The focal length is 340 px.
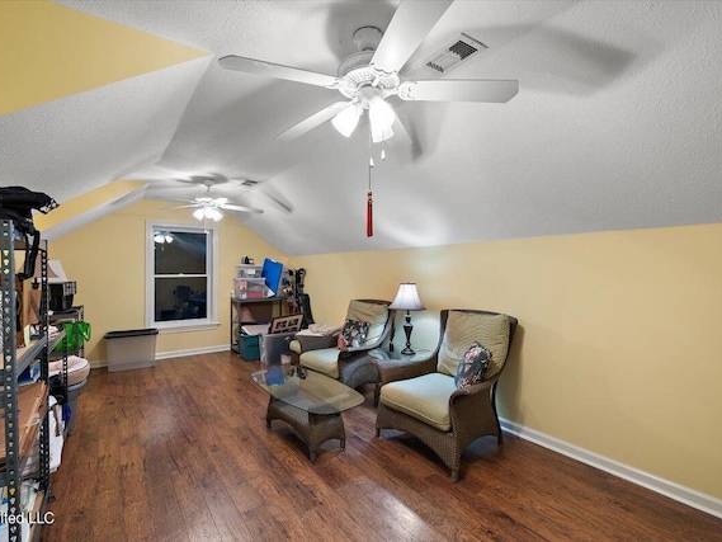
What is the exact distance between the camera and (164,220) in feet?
16.4

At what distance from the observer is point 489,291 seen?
3.07m

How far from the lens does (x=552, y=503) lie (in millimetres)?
2018

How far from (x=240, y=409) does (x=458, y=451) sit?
2081mm

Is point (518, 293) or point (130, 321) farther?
point (130, 321)

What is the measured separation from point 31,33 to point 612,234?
3072 millimetres

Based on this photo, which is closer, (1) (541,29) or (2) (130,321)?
(1) (541,29)

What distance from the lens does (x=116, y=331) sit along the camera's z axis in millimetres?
4563

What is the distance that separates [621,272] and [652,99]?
3.78 ft

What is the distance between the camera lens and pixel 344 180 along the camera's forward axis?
319 centimetres

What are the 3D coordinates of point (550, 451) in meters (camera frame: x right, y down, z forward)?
(1.39, 1.33, 2.60)

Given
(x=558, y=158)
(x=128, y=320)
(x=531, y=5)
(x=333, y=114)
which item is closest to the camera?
(x=531, y=5)

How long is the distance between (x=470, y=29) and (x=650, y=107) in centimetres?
89

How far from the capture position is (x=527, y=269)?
2807mm

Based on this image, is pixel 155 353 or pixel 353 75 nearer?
pixel 353 75

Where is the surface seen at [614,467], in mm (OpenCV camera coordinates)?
(1663, 1293, 2327)

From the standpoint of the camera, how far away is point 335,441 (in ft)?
8.92

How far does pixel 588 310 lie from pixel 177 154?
3402 millimetres

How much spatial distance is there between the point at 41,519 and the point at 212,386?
7.19ft

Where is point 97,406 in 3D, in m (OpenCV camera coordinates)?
(-2.58, 1.32, 3.26)

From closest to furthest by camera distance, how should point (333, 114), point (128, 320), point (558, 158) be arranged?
point (333, 114), point (558, 158), point (128, 320)

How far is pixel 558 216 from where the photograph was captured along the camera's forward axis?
8.07 ft

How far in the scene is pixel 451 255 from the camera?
11.1 feet
